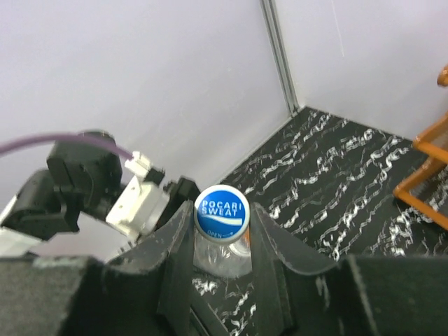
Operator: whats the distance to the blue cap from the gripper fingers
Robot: Approx. 13 mm.
